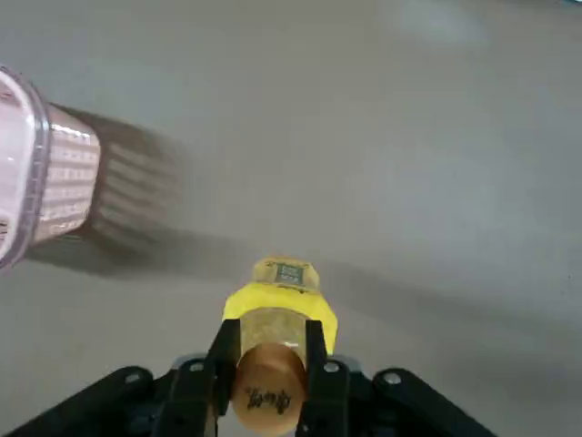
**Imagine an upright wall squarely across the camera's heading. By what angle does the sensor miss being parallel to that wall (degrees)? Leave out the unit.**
84

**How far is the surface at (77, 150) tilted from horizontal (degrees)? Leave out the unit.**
79

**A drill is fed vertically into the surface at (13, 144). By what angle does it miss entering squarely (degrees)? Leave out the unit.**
2

